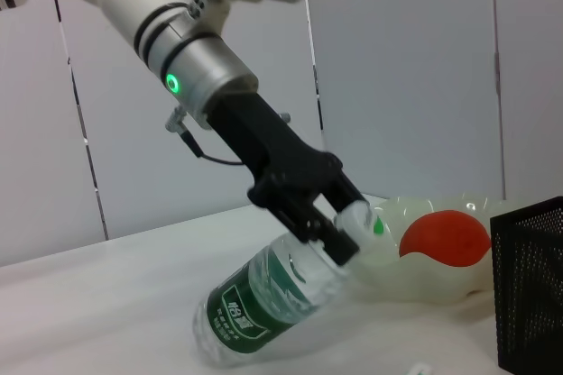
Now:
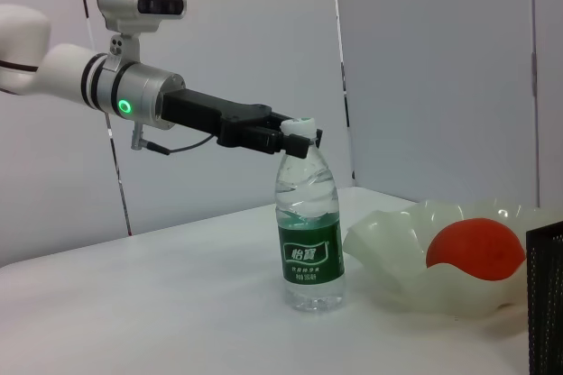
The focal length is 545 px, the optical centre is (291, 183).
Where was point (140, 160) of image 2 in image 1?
[115, 164]
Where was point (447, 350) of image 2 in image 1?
[420, 335]
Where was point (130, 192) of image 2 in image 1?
[106, 196]
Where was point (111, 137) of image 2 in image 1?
[86, 144]
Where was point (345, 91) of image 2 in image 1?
[317, 94]
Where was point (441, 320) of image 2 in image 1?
[414, 308]
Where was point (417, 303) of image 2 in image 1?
[391, 292]
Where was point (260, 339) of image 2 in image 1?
hidden
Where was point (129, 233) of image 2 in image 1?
[106, 238]
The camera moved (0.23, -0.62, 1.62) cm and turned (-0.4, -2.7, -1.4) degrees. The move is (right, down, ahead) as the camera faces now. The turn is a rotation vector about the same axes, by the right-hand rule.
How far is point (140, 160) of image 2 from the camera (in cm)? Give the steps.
In image 1: (115, 164)
Lens distortion: small
Without the rotation = (115, 164) rotated by (0.4, 2.7, 1.4) degrees = (143, 157)
Disparity in x = 143 - 140 = 3 px, too small to triangulate
Depth ≈ 88.3 cm
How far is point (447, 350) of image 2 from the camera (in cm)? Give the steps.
In image 1: (420, 335)
Lens distortion: small
Without the rotation = (420, 335) rotated by (0.4, 2.7, 1.4) degrees = (443, 336)
Disparity in y = 336 - 350 = -14 px
Pixels from centre = 336 - 183 = 153 px
Depth = (focal length × move down - pixels from centre × move ahead) / disparity = (545 × (-0.62) - 153 × 1.62) / (-14) = (-337.9 - 247.86) / (-14) = -585.76 / (-14) = 41.8 cm
